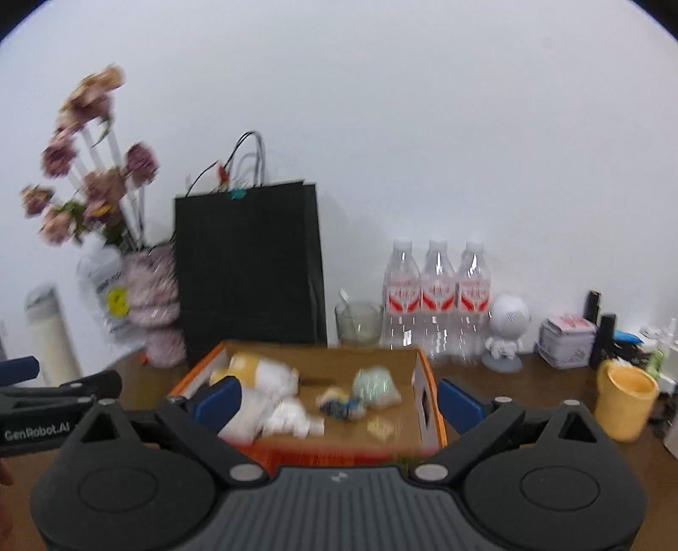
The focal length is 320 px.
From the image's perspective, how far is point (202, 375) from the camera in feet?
1.412

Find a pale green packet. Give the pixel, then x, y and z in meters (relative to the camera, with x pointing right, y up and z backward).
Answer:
(375, 384), at (0.049, -0.110, -0.429)

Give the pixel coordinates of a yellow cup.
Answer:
(625,401)

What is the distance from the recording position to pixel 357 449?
278 millimetres

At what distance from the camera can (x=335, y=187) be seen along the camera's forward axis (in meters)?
0.533

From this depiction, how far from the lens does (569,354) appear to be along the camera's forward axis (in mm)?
488

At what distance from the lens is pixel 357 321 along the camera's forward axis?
1.919 ft

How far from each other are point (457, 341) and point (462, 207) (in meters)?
0.247

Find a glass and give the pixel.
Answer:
(358, 324)

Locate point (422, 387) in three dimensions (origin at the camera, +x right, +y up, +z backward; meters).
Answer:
(0.115, -0.116, -0.426)

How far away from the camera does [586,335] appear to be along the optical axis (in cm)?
47.6

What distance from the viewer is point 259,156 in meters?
0.527

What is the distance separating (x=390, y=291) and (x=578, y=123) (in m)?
0.529

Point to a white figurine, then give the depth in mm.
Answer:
[509, 331], 503 mm

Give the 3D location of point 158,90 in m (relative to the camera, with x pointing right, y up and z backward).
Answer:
(-0.405, 0.478, -0.489)

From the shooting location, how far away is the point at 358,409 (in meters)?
0.419

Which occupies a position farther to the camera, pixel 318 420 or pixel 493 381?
pixel 493 381

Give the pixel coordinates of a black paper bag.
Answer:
(250, 263)

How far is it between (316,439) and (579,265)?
0.595m

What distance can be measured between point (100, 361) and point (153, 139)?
679 mm

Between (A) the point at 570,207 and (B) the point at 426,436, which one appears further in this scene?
(A) the point at 570,207

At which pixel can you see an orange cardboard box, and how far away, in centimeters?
(199, 368), 43.3 centimeters

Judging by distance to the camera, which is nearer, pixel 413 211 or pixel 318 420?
pixel 318 420
